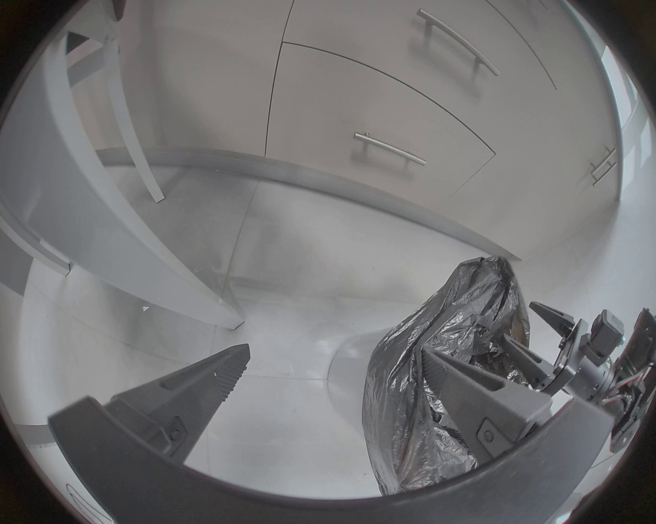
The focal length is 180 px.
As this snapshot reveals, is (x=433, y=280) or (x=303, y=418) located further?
(x=433, y=280)

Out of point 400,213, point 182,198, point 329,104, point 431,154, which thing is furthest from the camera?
point 400,213

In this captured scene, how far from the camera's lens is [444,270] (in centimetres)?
53.4

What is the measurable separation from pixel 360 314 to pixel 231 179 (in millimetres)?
480

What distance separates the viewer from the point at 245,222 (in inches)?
15.09

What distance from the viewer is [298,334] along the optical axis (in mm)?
319

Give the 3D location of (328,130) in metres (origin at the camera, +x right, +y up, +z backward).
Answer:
(0.000, 0.245, -0.282)

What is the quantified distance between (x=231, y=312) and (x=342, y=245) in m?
0.30

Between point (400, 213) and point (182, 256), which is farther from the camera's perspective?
point (400, 213)

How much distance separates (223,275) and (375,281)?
341 mm

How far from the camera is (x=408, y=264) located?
48.6cm

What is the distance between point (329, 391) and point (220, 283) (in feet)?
0.96

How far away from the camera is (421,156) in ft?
1.01

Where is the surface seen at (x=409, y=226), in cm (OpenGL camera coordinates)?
(27.8, 12.5, -56.6)

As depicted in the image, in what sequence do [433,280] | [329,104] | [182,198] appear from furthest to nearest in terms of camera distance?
1. [433,280]
2. [182,198]
3. [329,104]

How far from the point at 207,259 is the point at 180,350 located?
0.18 metres

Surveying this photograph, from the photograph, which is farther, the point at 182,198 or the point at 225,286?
the point at 182,198

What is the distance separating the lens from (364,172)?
365 millimetres

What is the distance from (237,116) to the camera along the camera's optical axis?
0.25 m

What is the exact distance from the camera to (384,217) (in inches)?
21.22

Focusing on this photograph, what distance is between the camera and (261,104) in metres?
0.23

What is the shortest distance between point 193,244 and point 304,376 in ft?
1.15

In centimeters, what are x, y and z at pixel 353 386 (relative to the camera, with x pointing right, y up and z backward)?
(4.9, -24.4, -30.3)
